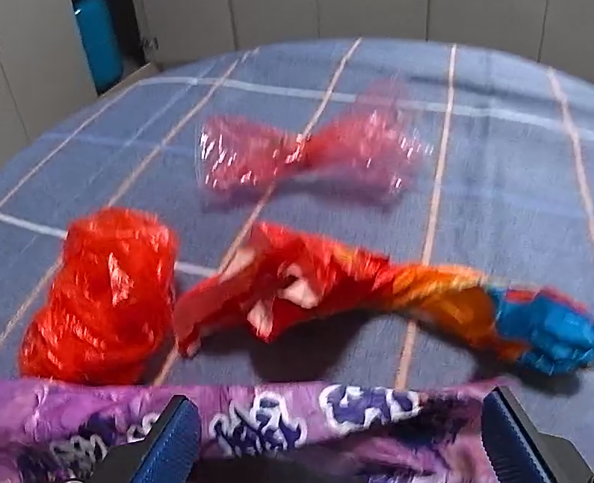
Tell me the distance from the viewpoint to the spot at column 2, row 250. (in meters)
0.24 m.
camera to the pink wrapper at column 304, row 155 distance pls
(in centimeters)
24 cm.
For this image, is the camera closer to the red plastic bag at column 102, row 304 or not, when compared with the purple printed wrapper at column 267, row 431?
No.
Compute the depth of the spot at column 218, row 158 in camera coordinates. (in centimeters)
25 cm.
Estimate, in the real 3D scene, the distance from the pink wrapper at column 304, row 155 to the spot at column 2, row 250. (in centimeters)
19 cm.
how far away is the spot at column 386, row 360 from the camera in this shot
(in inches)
7 in.
